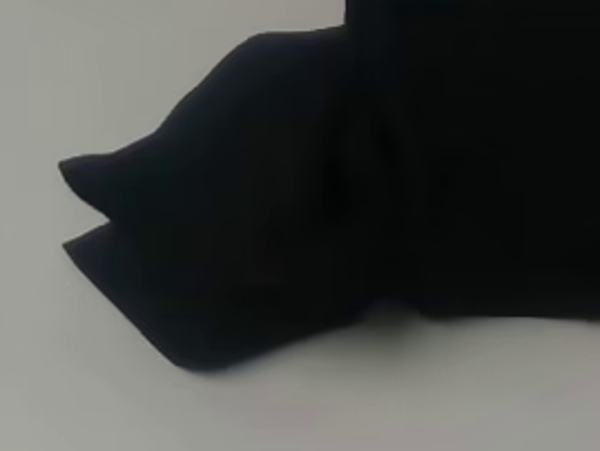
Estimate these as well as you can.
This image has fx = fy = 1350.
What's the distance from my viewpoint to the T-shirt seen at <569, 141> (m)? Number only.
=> 0.506
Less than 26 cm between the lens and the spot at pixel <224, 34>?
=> No.
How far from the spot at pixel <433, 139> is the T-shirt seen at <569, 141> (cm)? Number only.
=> 5.5
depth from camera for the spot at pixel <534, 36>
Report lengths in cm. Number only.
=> 51.9
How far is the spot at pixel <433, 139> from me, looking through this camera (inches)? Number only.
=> 19.3
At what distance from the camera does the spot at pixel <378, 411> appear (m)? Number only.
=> 0.455
